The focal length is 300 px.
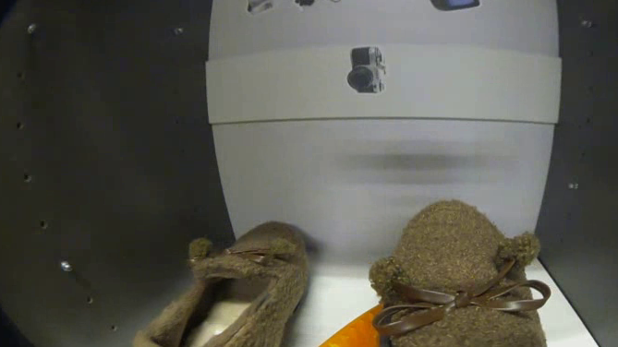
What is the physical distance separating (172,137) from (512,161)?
0.304 meters

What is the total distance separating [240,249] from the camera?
0.228 meters

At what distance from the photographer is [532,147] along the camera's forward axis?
0.217 m

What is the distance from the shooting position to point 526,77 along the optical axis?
20.0 cm

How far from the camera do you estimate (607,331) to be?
0.096 m

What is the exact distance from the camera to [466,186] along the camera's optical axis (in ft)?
0.813

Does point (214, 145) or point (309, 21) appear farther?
point (214, 145)

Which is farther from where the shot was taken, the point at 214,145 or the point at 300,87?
the point at 214,145

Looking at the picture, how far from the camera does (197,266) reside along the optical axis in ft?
0.647

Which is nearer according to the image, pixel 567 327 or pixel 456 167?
pixel 567 327

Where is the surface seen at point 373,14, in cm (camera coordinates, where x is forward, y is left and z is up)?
(22.4, -4.5, 15.9)

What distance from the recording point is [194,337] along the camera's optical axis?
172 mm

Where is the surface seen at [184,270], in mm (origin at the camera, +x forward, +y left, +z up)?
(249, 121, -98)

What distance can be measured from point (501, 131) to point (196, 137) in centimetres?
28.2

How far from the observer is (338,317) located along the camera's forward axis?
216mm

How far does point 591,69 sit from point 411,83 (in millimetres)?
152

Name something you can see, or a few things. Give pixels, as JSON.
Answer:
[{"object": "shoe cabinet", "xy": [100, 205]}]

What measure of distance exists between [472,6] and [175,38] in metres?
0.260
